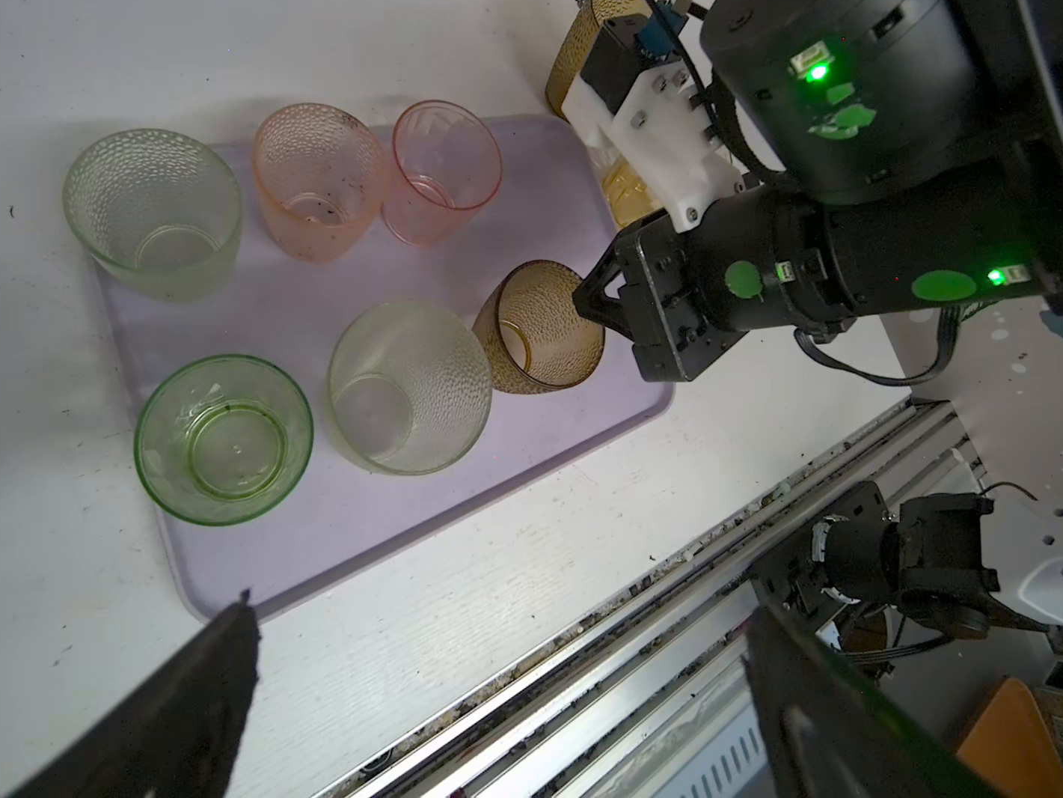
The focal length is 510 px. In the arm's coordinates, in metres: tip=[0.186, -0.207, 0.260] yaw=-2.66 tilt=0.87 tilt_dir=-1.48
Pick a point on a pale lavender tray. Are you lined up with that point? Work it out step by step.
Pale lavender tray: at (351, 515)
Going straight down, the gripper lands at: (327, 553)
Gap right in the image ~ 0.012 m
Gap up in the image ~ 0.021 m
Image right, in the arm's axes = (cos(yaw), sin(yaw)) = (cos(-2.66), sin(-2.66)) = (-0.886, -0.463)
Image up, in the arm's axes = (-sin(yaw), cos(yaw)) = (0.463, -0.886)
Move = gap right * image right + gap up * image up = 0.012 * (-0.886, -0.463) + 0.021 * (0.463, -0.886) = (-0.001, -0.024) m
New position = tip + move = (0.186, -0.207) + (-0.001, -0.024) = (0.185, -0.231) m
Distance to move = sqrt((-0.001)**2 + (-0.024)**2) = 0.024 m
Lined up (within 0.02 m)? 0.024 >= 0.02, so no
